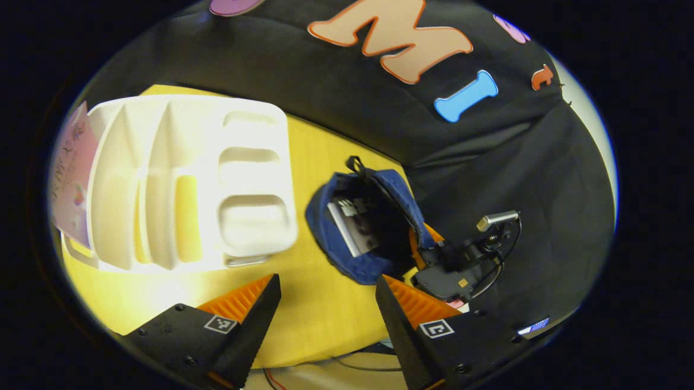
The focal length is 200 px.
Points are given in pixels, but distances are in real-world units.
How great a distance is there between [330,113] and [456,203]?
633 mm

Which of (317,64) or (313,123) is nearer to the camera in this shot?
(317,64)

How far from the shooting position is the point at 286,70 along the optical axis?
347 mm

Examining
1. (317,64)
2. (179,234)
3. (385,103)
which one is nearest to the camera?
(179,234)

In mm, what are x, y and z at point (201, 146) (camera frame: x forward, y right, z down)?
(237, -236, -95)

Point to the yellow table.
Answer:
[309, 318]

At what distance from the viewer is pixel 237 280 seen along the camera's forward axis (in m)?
0.265

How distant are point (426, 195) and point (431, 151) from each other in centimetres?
21.7

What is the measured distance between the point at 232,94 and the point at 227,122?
0.993ft

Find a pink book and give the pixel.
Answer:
[73, 175]

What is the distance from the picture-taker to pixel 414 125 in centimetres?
53.8

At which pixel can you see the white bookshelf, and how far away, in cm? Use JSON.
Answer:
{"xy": [189, 181], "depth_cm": 27.2}

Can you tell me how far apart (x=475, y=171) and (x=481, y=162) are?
48 mm

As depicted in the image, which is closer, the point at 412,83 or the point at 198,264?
the point at 198,264

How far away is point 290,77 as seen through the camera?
0.373 metres

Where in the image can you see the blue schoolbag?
(318, 223)

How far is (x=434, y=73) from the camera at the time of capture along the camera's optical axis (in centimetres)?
38.5

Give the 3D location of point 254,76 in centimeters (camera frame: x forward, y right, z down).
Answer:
(34.3, -21.6, -33.7)

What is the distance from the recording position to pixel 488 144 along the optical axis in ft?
1.680

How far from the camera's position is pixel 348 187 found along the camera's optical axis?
471 mm

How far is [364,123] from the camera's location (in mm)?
563
